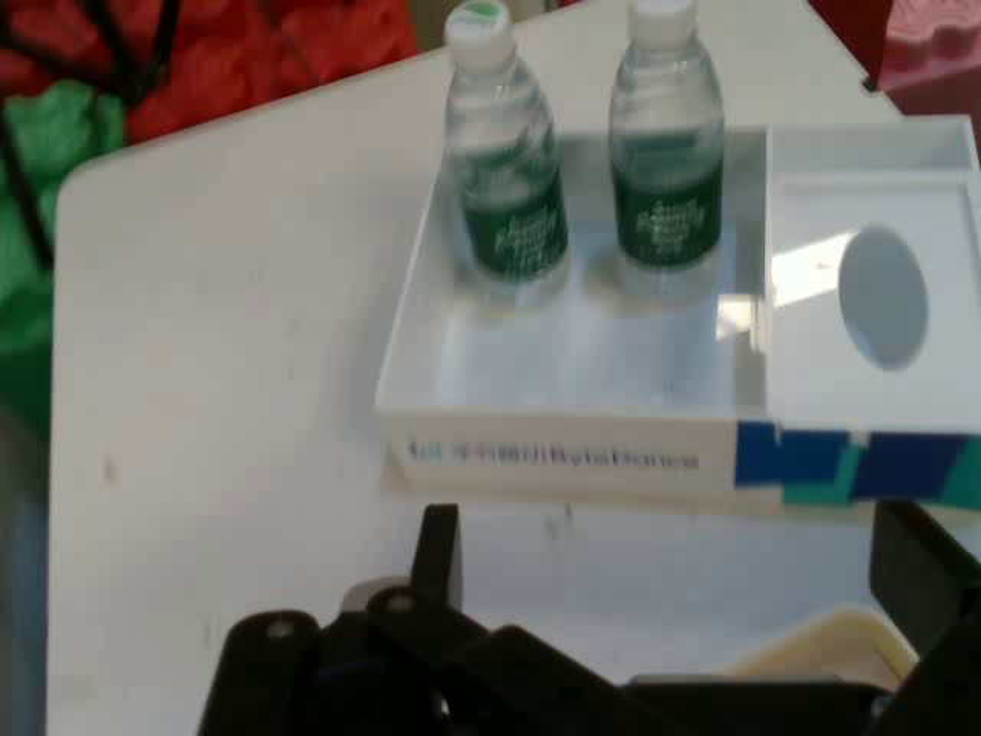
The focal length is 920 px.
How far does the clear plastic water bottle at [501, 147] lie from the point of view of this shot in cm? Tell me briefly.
It's 48.4 cm away.
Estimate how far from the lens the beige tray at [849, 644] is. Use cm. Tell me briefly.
43.2 cm.
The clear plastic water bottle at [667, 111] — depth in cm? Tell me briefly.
The camera is 45.8 cm from the clear plastic water bottle at [667, 111].
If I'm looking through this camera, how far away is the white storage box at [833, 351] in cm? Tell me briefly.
Looks like 44.3 cm.
